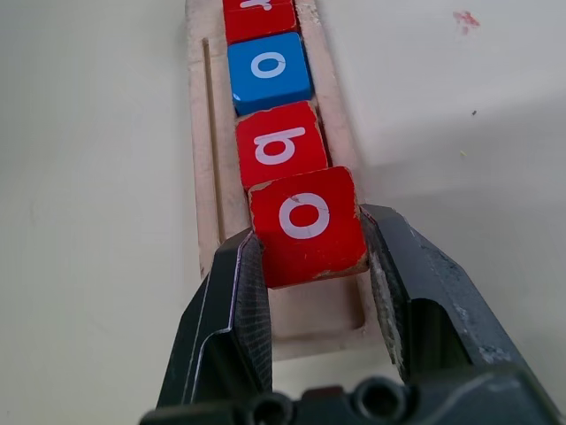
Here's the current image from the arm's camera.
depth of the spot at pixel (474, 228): 0.113 metres
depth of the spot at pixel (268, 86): 0.132 metres
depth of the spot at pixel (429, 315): 0.060 metres
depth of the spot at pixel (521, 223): 0.112 metres
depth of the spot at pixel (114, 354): 0.111 metres
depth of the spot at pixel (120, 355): 0.110 metres
